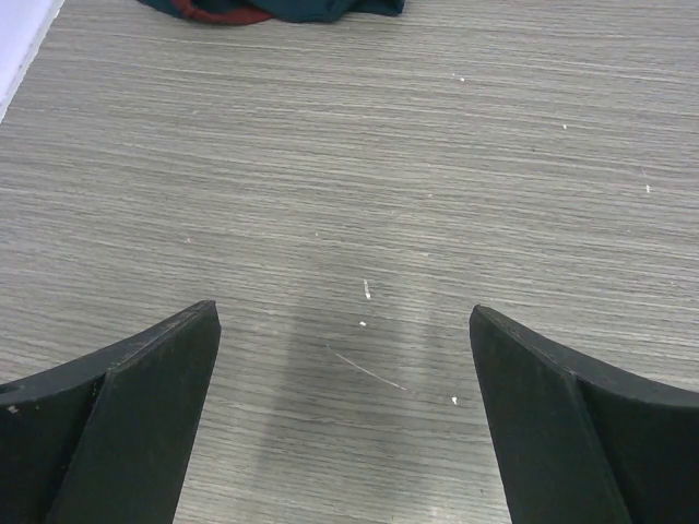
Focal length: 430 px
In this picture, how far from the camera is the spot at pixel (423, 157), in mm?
~242mm

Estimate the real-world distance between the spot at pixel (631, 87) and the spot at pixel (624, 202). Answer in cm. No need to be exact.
~8cm

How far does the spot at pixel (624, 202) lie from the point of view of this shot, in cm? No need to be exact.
~23cm

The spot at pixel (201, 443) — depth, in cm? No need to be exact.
~20cm

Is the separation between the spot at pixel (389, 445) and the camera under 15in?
yes

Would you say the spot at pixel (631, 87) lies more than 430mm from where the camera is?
no

